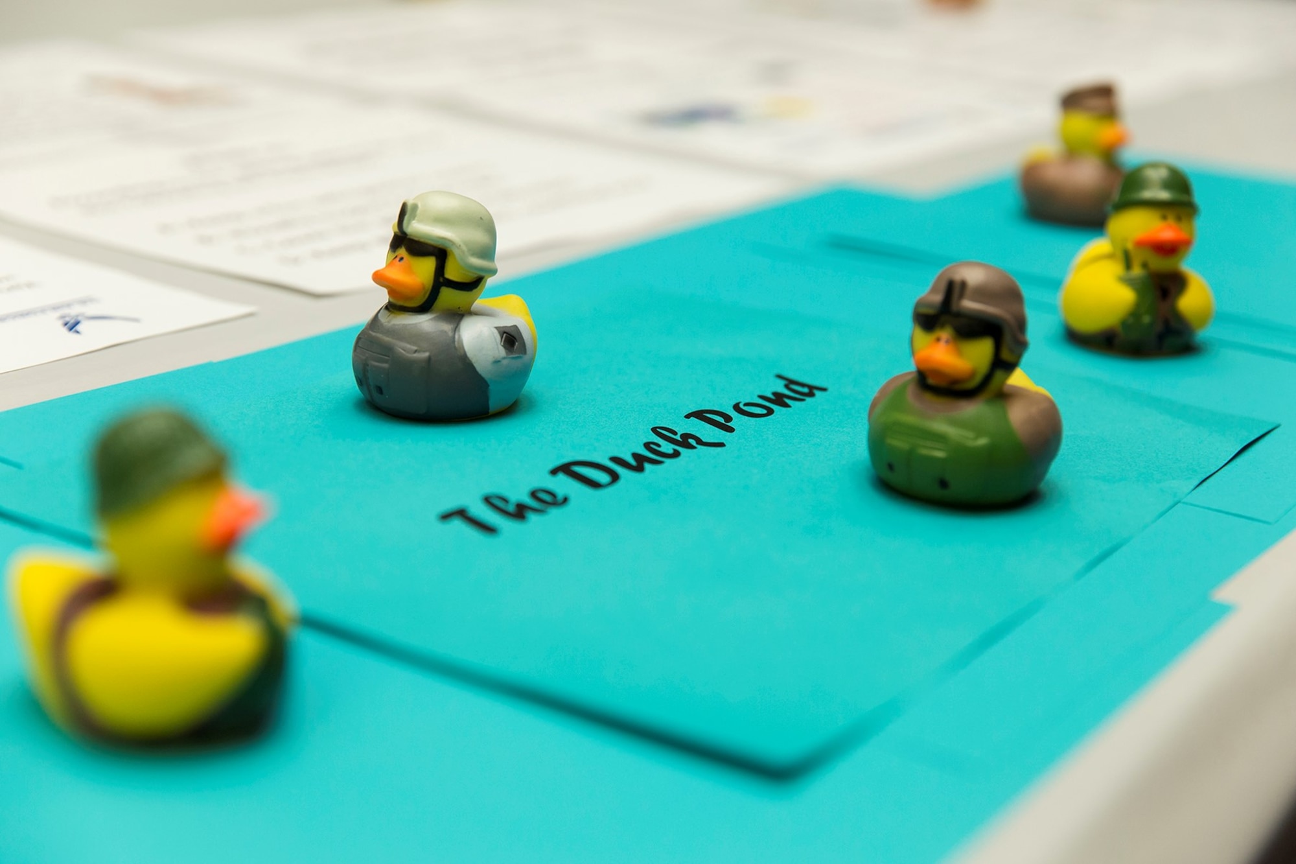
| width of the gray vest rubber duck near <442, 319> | 0.036 m |
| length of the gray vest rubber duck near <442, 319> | 0.051 m |
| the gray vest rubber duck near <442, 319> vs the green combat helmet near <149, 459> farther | The gray vest rubber duck |
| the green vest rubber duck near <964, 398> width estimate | 0.037 m |
